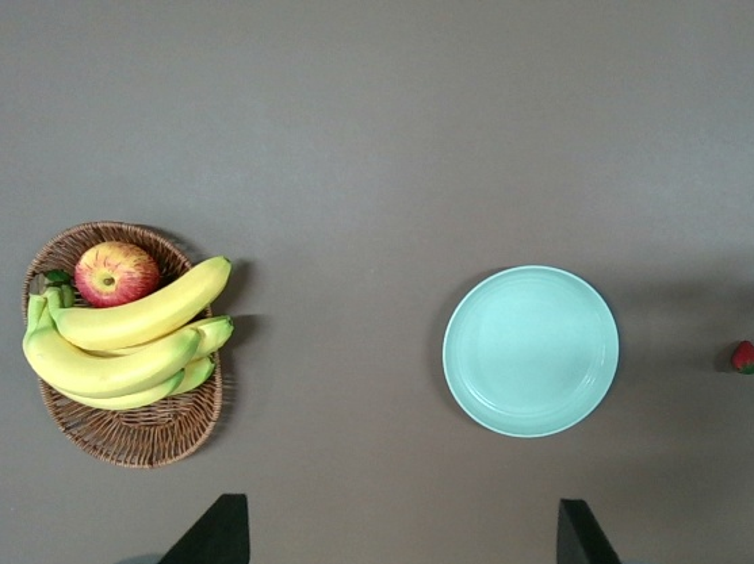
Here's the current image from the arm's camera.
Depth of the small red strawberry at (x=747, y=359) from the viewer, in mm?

595 mm

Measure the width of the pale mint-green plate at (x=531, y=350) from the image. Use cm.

19.7 cm

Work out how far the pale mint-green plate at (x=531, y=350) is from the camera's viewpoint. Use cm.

60.9 cm

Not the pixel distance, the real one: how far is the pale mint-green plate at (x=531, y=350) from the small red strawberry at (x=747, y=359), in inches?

9.7 in

